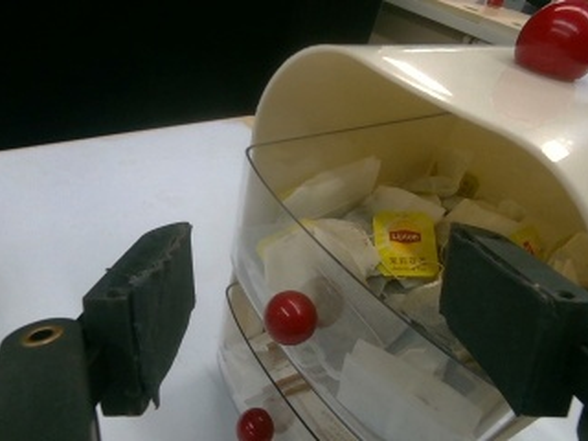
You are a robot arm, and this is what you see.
| camera-nearest of point (572, 146) and point (162, 116) | Point (572, 146). |
| yellow tag position in the image | (407, 245) |
| camera-to-point (350, 177) distance | 7.3 inches. |
